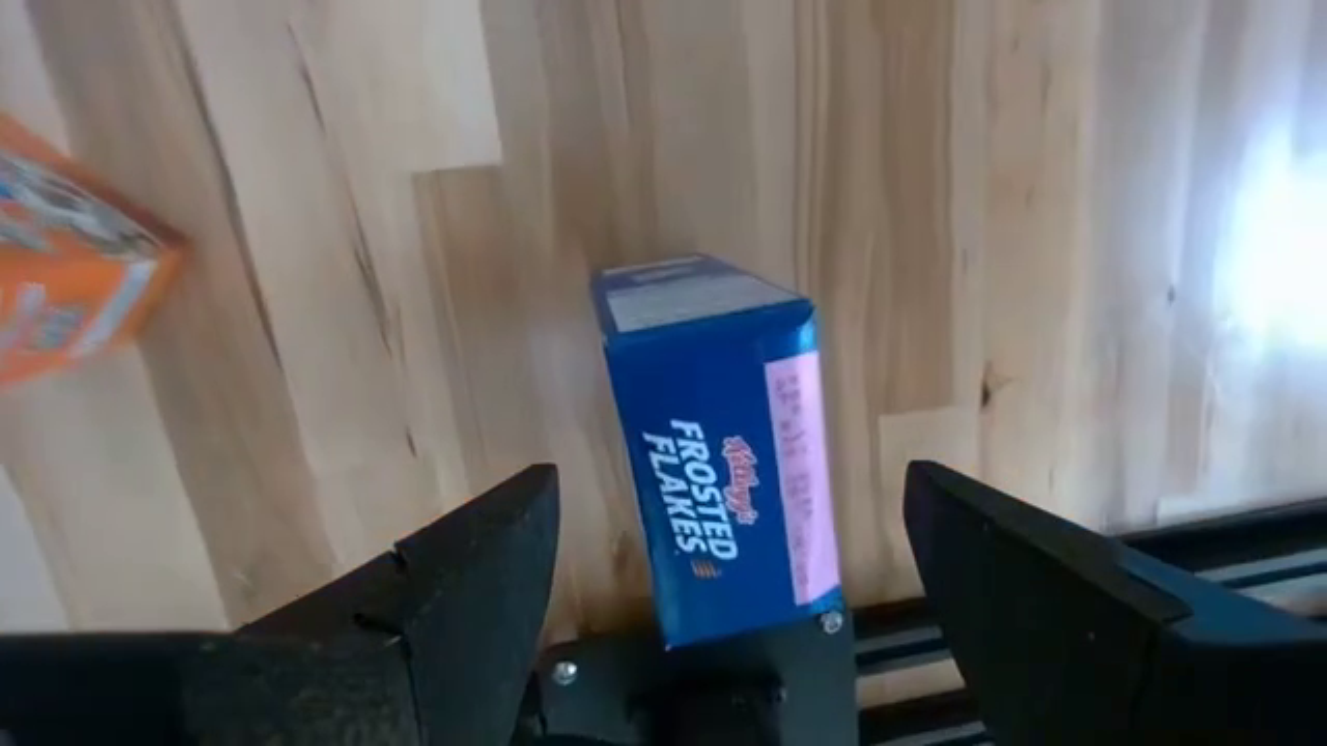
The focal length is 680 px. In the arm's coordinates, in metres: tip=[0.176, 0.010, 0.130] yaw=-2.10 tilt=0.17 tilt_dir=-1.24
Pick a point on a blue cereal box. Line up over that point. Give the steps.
Blue cereal box: at (712, 355)
Going straight down, the gripper lands at: (717, 441)
Error right in the image ≈ -0.001 m
Error up in the image ≈ 0.017 m
Image right, in the arm's axes = (cos(yaw), sin(yaw)) = (cos(-2.10), sin(-2.10)) = (-0.505, -0.863)
Image up, in the arm's axes = (-sin(yaw), cos(yaw)) = (0.863, -0.505)
Move = error right × image right + error up × image up = -0.001 × (-0.505, -0.863) + 0.017 × (0.863, -0.505) = (0.015, -0.008) m
Goal = tip + move = (0.176, 0.010) + (0.015, -0.008) = (0.191, 0.002) m
Length of the move = √(0.015² + (-0.008)²) = 0.017 m
Lined up before moving (within 0.02 m)? 0.017 < 0.02, so yes
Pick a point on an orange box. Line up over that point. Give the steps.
Orange box: at (90, 255)
Going straight down, the gripper lands at: (717, 441)
Error right in the image ≈ -0.158 m
Error up in the image ≈ 0.032 m
Image right, in the arm's axes = (cos(yaw), sin(yaw)) = (cos(-2.10), sin(-2.10)) = (-0.505, -0.863)
Image up, in the arm's axes = (-sin(yaw), cos(yaw)) = (0.863, -0.505)
Move = error right × image right + error up × image up = -0.158 × (-0.505, -0.863) + 0.032 × (0.863, -0.505) = (0.107, 0.120) m
Goal = tip + move = (0.176, 0.010) + (0.107, 0.120) = (0.283, 0.130) m
Length of the move = √(0.107² + 0.120²) = 0.161 m
Lined up before moving (within 0.02 m)? 0.161 ≥ 0.02, so no
